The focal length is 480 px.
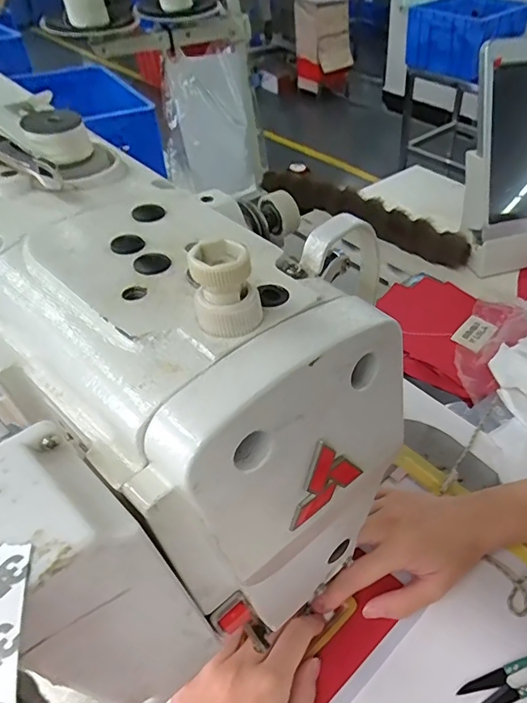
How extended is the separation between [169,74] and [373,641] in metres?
0.883

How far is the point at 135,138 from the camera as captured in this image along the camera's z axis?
1.699 metres

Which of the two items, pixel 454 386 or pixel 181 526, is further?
pixel 454 386

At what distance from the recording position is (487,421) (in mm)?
438

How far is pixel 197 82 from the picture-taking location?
913 millimetres

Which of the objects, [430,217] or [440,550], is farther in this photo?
[430,217]

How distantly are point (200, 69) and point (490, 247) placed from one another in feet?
1.835

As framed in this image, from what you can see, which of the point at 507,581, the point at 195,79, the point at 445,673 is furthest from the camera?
the point at 195,79

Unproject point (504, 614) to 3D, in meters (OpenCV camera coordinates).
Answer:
(0.176, 0.194, 0.296)

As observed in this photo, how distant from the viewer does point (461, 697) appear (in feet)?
0.850

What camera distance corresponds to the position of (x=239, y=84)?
3.125 feet

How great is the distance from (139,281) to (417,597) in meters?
0.263

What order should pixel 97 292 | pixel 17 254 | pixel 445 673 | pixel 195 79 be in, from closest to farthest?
pixel 97 292 < pixel 17 254 < pixel 445 673 < pixel 195 79

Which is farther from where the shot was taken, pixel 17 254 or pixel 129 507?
pixel 17 254

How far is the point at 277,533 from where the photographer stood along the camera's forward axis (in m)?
0.169

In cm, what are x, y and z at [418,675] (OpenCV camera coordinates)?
(10.2, 21.8, 27.2)

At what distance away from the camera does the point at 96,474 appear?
0.151 metres

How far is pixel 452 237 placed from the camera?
0.657 metres

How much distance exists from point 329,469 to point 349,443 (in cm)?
1.3

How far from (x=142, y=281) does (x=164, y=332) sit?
28mm

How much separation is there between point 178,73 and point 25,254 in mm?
795

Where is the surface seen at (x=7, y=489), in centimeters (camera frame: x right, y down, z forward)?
(-6.4, 3.9, 13.6)

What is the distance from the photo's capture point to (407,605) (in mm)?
292
